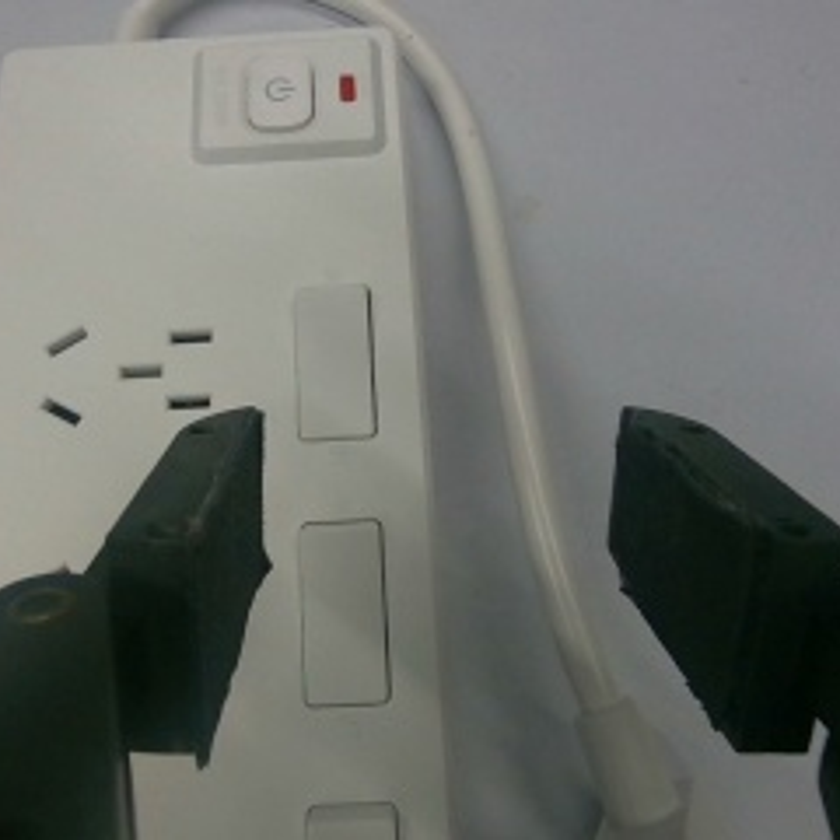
> How wide is the button at (281, 78), for grasping purposes?
About 1.3 centimeters.
> What is the direct line distance between the power strip at (197, 288) and the button at (281, 78)?
It's about 4.8 centimeters.
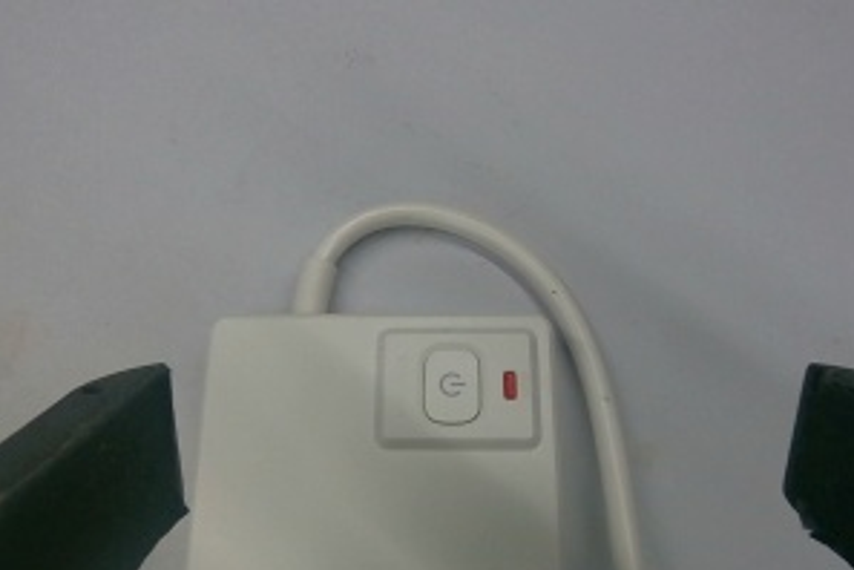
> What is the direct line distance between the small red indicator light at (510, 375) and the button at (450, 367)?
It's about 1.4 centimeters.
